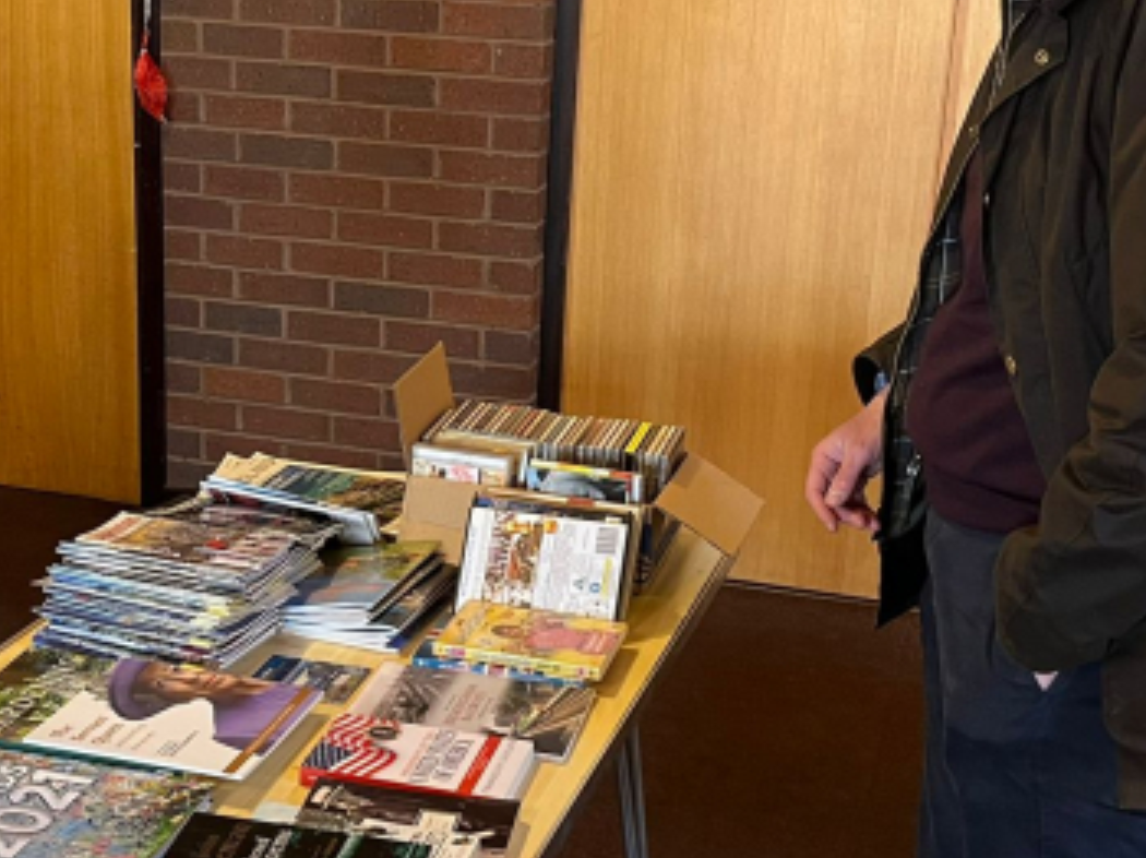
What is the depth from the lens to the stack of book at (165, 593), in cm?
202.3
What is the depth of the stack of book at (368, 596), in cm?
212.1
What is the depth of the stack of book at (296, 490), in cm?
234.0
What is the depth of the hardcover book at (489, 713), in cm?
192.8
